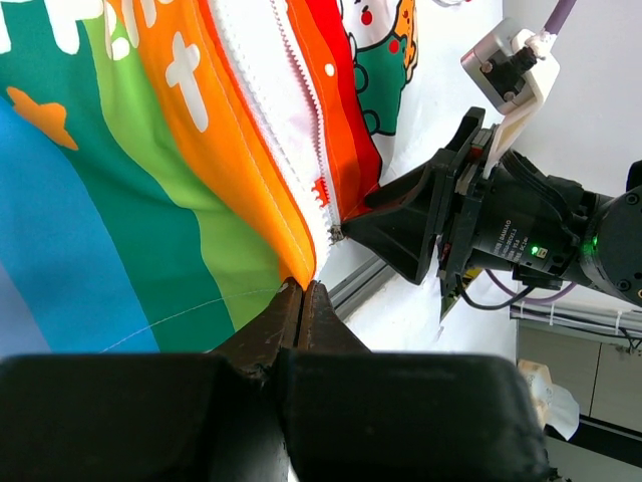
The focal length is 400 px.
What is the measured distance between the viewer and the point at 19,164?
14.1cm

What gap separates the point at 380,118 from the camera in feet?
1.15

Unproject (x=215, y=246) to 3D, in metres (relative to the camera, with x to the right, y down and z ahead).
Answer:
(-0.055, 0.001, 0.205)

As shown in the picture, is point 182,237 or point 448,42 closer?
point 182,237

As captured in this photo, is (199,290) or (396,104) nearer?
(199,290)

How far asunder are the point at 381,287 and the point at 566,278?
0.550 feet

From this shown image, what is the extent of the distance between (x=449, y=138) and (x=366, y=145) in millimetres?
207

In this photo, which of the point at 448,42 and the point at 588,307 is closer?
the point at 448,42

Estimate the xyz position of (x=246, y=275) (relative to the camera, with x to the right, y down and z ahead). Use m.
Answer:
(-0.040, 0.017, 0.214)

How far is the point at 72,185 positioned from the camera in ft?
0.51

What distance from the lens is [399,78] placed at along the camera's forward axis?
33.7 centimetres

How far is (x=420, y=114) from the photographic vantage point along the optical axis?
42.5 cm

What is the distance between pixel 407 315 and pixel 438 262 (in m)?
0.15

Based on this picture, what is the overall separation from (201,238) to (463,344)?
0.52m

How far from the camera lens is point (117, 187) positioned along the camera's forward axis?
169 millimetres

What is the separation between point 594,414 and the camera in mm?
2929

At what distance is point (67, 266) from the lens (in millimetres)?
157

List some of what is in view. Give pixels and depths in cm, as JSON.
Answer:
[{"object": "white zipper teeth", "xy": [320, 128], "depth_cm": 28.9}]
